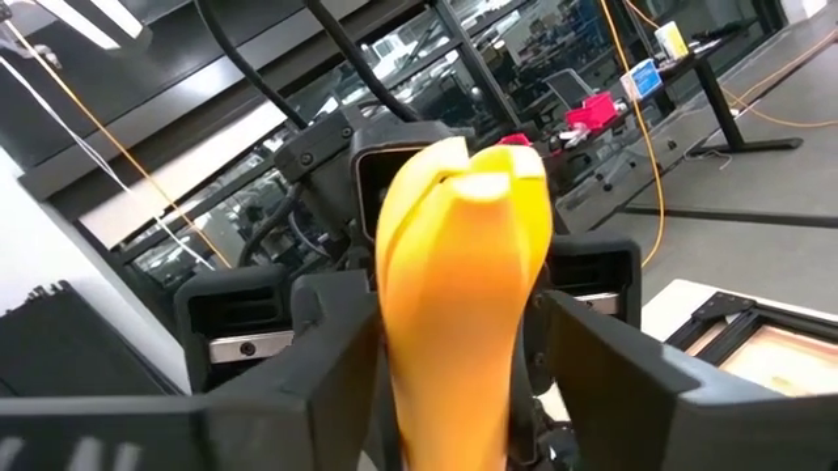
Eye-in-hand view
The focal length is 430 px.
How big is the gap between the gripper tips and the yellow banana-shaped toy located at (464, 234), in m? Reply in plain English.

My estimate: 0.032 m.

